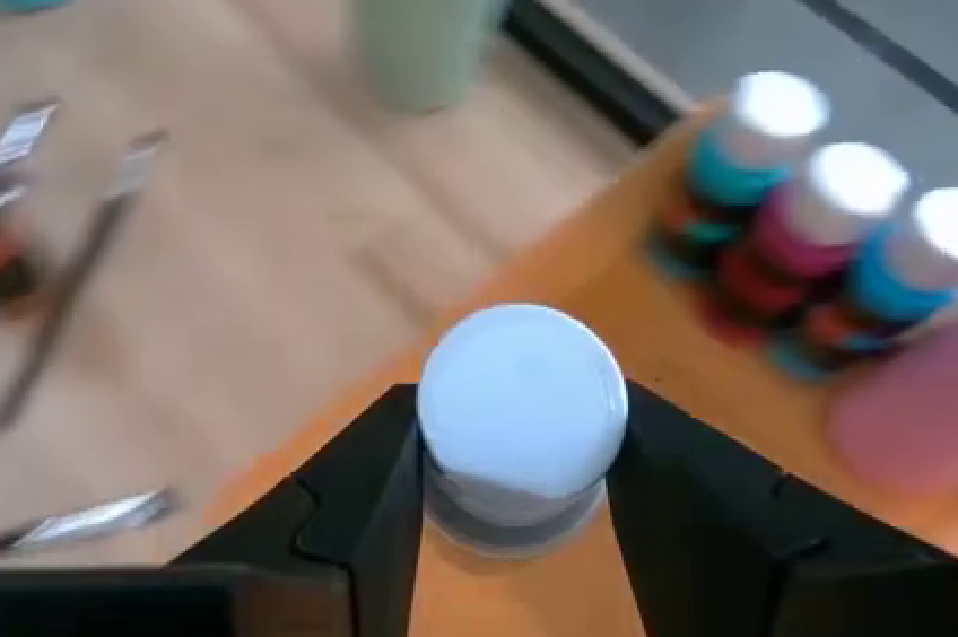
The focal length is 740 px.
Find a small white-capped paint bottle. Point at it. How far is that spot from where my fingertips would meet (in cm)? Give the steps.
Where the fingertips would meet: at (525, 408), depth ≈ 10.9 cm
Small white-capped paint bottle: at (523, 425), depth ≈ 9.3 cm
Ahead = object depth - fingertip depth = 9.3 - 10.9 = -1.6 cm
Right of the fingertips ≈ -0.2 cm
Down from the fingertips ≈ -0.1 cm
Distance = sqrt(ahead^2 + right^2 + down^2) = sqrt((-1.6)^2 + (-0.2)^2 + (-0.1)^2) = 1.6 cm
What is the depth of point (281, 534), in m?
0.063
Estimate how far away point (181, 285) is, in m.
0.302
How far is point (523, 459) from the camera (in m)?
0.091
